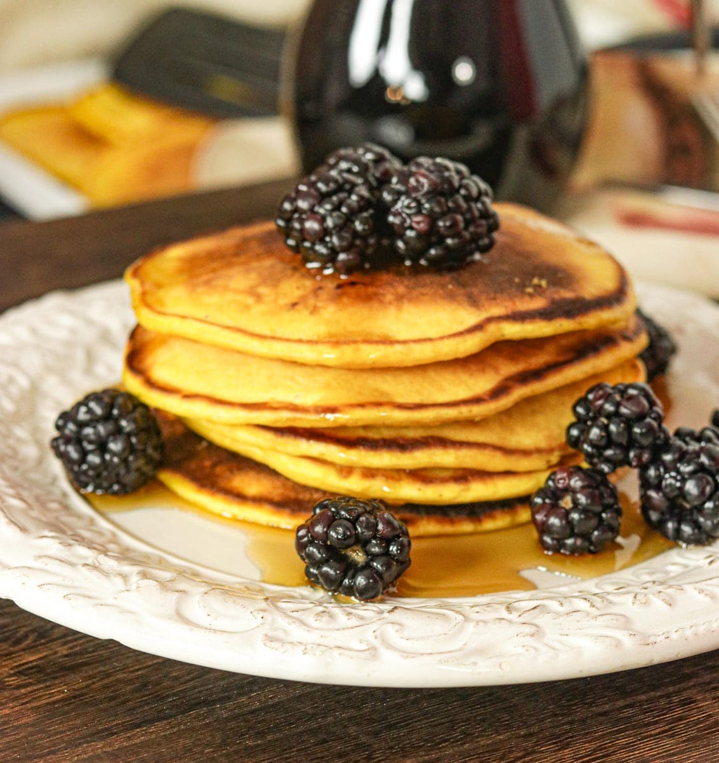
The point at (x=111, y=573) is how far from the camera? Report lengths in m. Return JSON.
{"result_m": 0.288}
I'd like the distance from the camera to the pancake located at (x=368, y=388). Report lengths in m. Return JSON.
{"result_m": 0.320}
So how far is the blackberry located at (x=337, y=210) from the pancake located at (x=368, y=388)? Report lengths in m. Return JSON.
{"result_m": 0.039}
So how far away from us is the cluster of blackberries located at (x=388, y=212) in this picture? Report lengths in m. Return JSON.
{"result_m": 0.333}
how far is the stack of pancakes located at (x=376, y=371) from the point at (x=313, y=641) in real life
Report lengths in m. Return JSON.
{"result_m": 0.073}
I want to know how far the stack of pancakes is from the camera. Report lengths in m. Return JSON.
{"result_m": 0.324}
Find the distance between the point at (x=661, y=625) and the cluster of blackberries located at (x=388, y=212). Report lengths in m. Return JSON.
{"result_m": 0.112}
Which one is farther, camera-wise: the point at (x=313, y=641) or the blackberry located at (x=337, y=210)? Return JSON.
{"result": "blackberry located at (x=337, y=210)"}
